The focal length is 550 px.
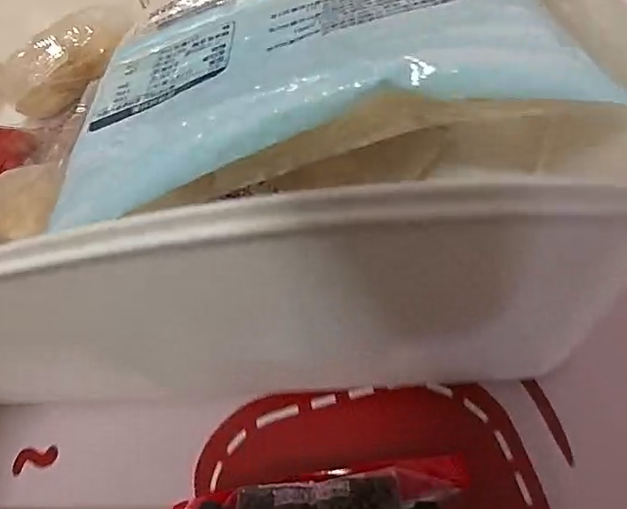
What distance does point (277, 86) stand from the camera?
112 mm

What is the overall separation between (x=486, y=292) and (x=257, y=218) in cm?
4.5

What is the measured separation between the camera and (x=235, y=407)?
151 mm

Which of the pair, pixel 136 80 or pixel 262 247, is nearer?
pixel 262 247

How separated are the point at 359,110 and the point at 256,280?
1.52 inches

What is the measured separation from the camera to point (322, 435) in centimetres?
14.1

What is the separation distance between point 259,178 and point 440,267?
0.047 metres

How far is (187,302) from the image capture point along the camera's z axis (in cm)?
9.9

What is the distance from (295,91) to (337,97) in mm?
10

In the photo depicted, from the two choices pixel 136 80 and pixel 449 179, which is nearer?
pixel 449 179

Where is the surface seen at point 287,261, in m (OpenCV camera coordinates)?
(-0.004, 0.001, 0.087)

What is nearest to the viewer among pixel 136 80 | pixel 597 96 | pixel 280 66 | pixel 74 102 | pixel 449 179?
pixel 449 179

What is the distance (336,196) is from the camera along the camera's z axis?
2.97 inches

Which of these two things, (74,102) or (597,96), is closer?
(597,96)

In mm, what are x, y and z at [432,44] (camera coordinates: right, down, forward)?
(23, -43, 102)

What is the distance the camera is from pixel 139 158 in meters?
0.121

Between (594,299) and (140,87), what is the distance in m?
0.122

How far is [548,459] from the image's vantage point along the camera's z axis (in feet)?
0.409

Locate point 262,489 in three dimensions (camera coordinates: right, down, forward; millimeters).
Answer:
(-11, 50, 108)

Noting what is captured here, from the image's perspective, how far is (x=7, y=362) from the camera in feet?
0.424

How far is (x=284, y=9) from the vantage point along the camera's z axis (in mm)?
133

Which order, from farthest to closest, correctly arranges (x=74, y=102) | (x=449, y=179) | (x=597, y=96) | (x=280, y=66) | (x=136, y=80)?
(x=74, y=102) > (x=136, y=80) > (x=280, y=66) > (x=597, y=96) > (x=449, y=179)

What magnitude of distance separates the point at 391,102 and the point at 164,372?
0.087 m
